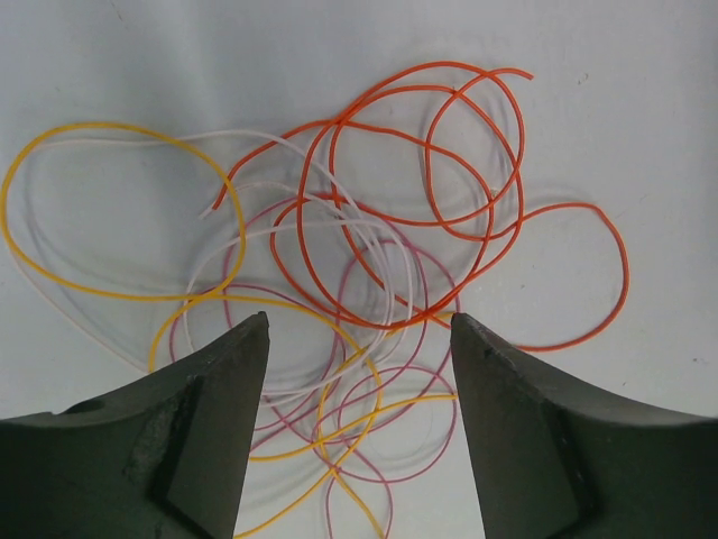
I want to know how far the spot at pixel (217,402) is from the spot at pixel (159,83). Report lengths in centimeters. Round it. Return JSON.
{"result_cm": 13}
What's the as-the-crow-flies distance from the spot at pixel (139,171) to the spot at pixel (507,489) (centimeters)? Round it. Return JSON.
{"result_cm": 17}
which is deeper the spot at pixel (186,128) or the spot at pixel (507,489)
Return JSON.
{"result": "spot at pixel (186,128)"}
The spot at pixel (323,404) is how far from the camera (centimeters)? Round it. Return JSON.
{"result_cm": 21}
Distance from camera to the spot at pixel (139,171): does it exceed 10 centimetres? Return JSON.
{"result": true}
